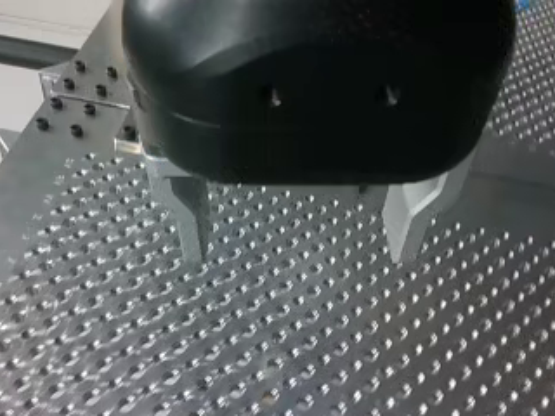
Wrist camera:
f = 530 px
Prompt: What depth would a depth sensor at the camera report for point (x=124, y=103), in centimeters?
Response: 47.4 centimetres

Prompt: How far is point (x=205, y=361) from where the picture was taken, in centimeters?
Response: 31.7 centimetres

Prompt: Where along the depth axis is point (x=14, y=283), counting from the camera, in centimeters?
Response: 33.4 centimetres

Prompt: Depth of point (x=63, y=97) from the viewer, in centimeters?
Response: 46.7 centimetres

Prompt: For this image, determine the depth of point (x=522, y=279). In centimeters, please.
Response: 40.2 centimetres

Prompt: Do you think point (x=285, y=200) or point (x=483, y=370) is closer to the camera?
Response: point (x=483, y=370)

